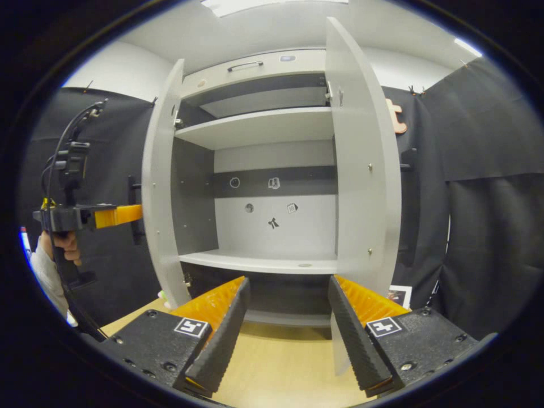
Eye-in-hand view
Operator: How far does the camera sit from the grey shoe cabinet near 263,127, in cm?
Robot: 49.1cm
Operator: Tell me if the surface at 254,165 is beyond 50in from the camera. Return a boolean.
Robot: False
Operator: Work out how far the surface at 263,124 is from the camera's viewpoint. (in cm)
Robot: 46.5cm
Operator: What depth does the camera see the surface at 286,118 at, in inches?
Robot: 16.6in
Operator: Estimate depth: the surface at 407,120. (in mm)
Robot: 730mm
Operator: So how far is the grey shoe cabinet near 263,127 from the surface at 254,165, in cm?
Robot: 24.2cm
